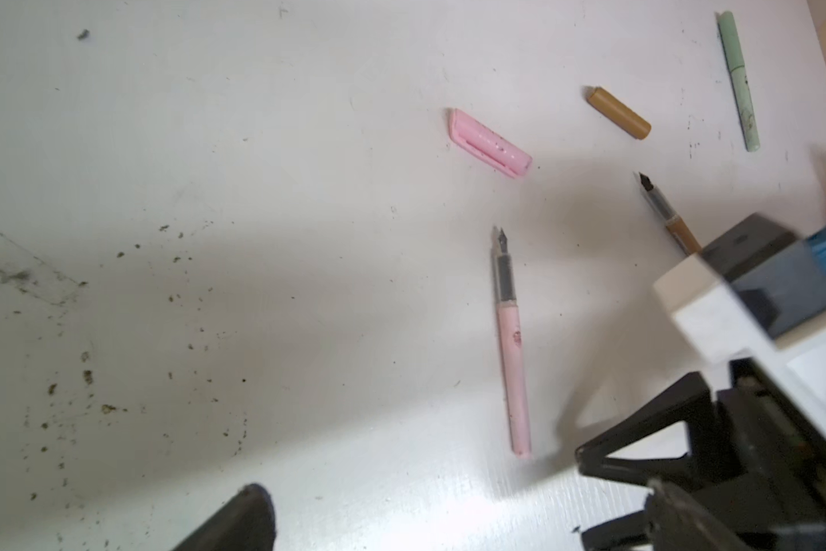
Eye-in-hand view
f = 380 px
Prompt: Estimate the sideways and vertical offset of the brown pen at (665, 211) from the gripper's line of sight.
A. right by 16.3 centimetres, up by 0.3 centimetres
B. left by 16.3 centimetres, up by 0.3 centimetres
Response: A. right by 16.3 centimetres, up by 0.3 centimetres

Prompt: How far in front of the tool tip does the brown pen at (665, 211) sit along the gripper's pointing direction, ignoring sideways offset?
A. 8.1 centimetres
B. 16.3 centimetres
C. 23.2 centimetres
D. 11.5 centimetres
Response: C. 23.2 centimetres

